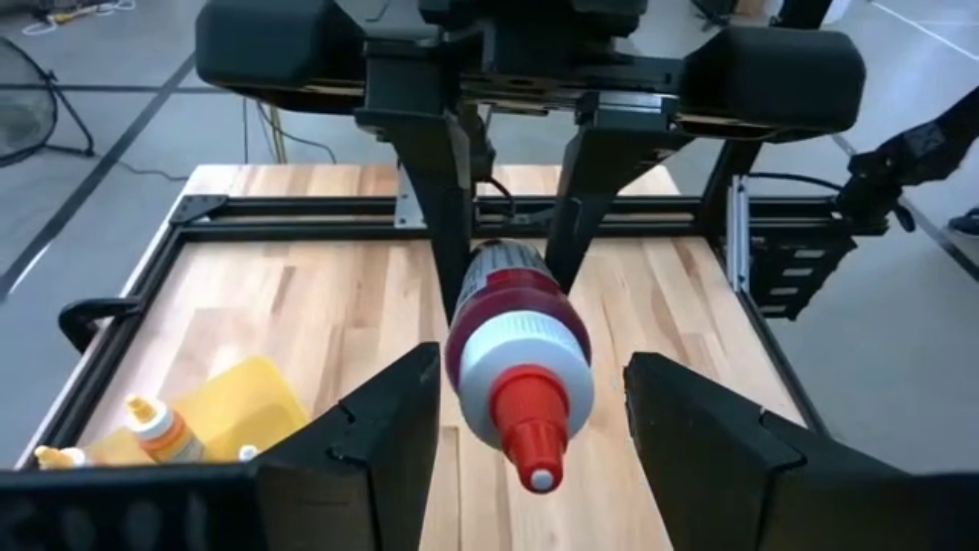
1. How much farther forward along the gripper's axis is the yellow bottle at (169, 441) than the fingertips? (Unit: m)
0.229 m in the pointing direction.
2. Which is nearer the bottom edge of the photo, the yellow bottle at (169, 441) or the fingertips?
The yellow bottle at (169, 441) is closer to the bottom edge than the fingertips.
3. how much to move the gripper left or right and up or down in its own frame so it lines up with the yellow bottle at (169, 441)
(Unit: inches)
Move 10.7 in to the left and 7.9 in down.
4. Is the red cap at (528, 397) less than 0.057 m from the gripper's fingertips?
Yes.
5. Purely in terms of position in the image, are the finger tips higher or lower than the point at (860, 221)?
In the image, the finger tips appear lower than the point at (860, 221).
